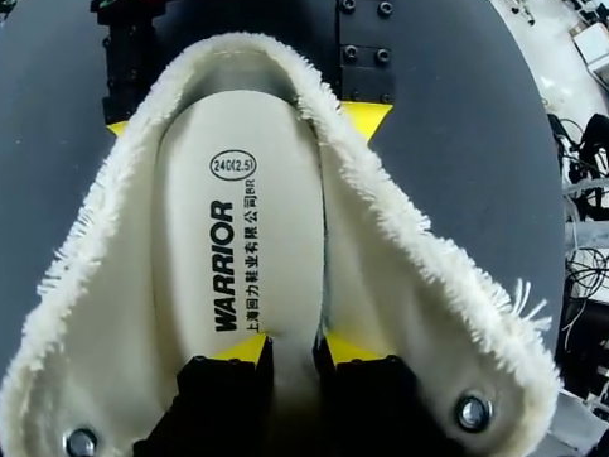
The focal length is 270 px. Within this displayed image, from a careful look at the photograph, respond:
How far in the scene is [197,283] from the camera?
0.091 m

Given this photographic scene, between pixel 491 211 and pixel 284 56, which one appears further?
pixel 491 211

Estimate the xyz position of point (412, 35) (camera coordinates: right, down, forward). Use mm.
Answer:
(72, -128, 132)

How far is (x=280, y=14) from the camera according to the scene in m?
0.125

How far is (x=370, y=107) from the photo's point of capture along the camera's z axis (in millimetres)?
91

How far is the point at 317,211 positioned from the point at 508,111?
0.553ft

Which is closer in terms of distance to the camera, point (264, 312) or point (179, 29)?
point (264, 312)

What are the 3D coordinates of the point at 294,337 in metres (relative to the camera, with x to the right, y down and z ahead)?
(-0.004, 0.043, 0.098)

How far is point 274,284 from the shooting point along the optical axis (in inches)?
3.82

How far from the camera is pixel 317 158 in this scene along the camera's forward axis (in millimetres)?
96

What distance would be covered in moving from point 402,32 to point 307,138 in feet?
0.397

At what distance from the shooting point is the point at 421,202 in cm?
12.8

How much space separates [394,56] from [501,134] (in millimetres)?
87

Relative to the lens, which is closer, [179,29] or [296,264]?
[296,264]

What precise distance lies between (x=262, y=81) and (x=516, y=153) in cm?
16.8

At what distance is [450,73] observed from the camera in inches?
5.24

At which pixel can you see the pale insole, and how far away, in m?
[226,232], 0.093 m

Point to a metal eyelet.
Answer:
(473, 413)

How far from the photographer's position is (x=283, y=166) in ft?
0.311
